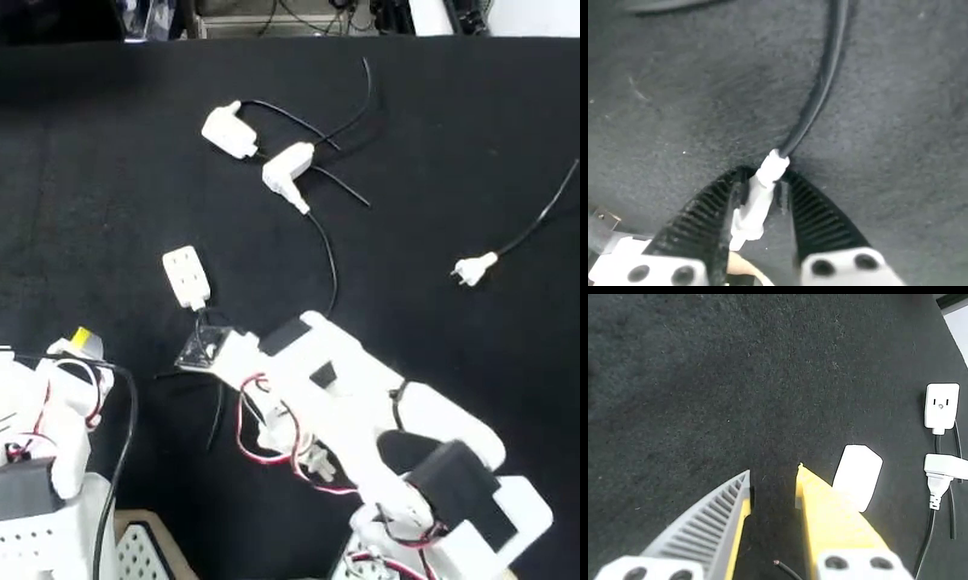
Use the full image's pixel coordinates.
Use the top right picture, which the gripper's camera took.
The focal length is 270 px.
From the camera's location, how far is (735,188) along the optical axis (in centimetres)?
10.7

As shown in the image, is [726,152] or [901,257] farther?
[901,257]

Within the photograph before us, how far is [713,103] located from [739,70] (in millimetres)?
17

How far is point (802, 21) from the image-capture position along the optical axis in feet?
0.237

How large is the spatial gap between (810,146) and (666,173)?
6.9cm

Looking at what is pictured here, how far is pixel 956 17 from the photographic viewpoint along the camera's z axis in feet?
0.214

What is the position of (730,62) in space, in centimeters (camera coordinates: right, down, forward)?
(-1.4, -2.3, 8.2)

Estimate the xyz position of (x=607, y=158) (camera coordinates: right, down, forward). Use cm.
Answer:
(-7.6, 0.9, 12.3)

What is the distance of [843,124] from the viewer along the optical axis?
0.091 meters

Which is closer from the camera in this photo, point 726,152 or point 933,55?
point 933,55

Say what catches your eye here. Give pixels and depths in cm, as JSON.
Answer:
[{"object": "small white two-prong plug", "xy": [757, 200], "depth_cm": 11.3}]

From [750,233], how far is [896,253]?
0.075m

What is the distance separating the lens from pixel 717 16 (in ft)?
0.245

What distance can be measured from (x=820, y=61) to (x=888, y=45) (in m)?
0.018

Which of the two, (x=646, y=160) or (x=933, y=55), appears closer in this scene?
(x=933, y=55)

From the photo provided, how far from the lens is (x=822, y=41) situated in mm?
75

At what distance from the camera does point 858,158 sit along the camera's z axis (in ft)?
0.322

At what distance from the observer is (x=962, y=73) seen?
7.4cm
